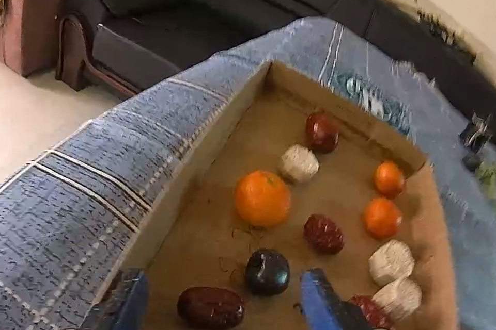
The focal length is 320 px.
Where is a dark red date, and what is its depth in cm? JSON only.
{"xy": [211, 309], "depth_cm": 14.2}
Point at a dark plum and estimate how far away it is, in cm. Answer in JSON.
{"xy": [267, 271], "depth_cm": 16.1}
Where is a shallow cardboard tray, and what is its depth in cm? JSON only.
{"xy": [176, 200], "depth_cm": 17.0}
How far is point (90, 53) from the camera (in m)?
1.17
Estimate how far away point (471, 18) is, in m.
1.04
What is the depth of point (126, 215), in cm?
17.1
